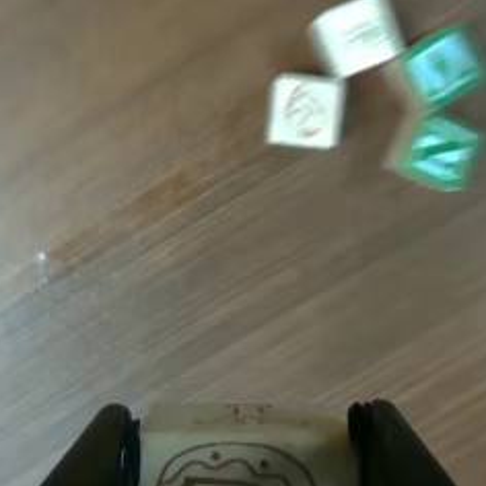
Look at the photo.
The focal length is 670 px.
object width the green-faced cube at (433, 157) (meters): 0.03
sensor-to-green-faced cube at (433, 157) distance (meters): 0.30
